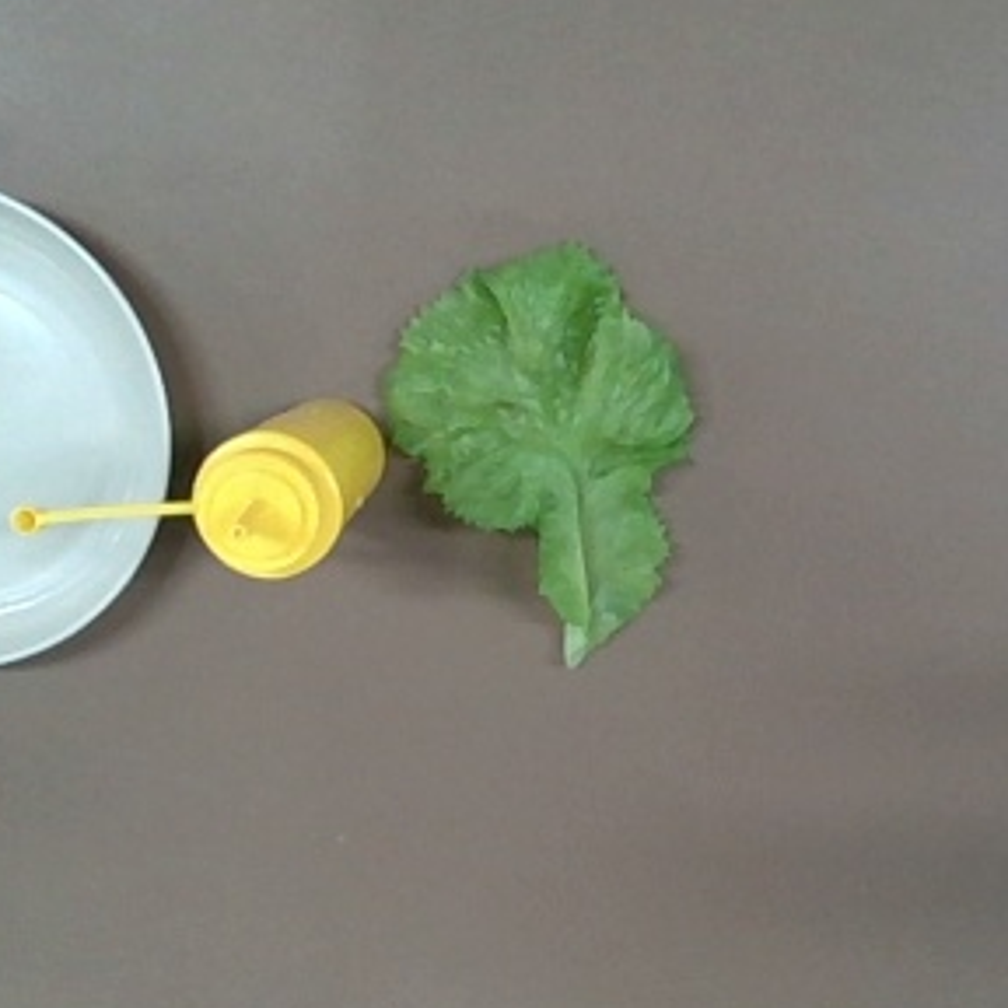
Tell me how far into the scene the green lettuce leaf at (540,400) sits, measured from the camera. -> Approx. 55.3 cm.
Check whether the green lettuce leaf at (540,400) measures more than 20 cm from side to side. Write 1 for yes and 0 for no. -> 0
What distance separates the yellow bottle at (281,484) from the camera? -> Approx. 41.9 cm.
